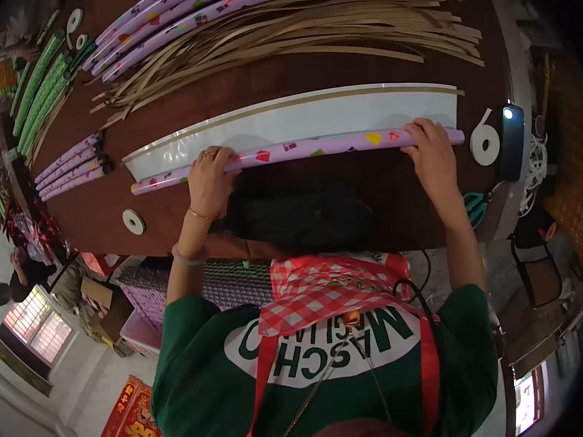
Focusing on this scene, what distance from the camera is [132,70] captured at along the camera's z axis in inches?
11.36

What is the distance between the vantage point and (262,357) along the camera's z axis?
0.194 m

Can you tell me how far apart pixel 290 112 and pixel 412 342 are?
0.358 m

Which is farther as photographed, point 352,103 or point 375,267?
point 375,267

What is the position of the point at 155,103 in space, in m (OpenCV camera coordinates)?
(-0.263, -0.234, 0.341)

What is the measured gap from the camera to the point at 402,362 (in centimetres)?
16.2

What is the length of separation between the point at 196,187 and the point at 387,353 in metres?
0.349

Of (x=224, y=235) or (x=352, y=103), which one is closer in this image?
(x=352, y=103)

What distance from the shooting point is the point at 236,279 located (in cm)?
102.1

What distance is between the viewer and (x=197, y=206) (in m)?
0.337

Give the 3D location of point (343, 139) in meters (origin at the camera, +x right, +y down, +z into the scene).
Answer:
(0.085, -0.125, 0.334)

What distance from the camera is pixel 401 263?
46.5cm

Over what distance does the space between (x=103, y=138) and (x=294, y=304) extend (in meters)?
0.592

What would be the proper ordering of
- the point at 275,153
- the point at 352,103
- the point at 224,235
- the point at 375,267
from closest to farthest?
1. the point at 352,103
2. the point at 275,153
3. the point at 375,267
4. the point at 224,235

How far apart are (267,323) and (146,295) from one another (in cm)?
131.8

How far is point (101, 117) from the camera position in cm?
36.0

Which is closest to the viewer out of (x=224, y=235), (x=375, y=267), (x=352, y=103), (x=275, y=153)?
(x=352, y=103)

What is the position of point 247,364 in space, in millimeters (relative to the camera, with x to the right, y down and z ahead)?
(-42, 152, 194)

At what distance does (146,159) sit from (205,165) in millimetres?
212

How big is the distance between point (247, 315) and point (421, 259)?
1517 mm

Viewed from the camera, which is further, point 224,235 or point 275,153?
point 224,235

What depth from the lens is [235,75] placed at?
0.310 metres

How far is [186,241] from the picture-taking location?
33.8cm
